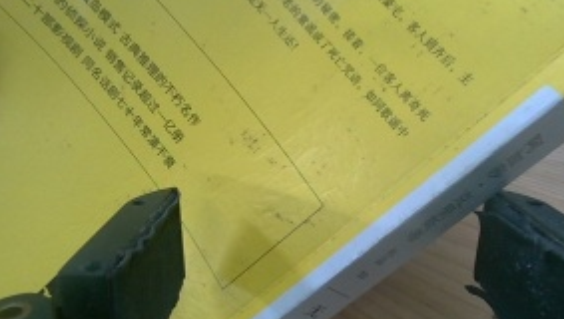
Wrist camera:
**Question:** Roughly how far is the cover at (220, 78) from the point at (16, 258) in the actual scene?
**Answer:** about 3.1 inches

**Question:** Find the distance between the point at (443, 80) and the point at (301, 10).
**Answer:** about 1.4 inches

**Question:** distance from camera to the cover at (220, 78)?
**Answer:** about 4.2 inches

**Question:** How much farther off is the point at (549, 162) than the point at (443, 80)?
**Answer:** about 4.0 inches

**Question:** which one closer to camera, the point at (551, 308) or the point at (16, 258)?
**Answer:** the point at (551, 308)

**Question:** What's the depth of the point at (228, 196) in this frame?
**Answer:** about 4.0 inches

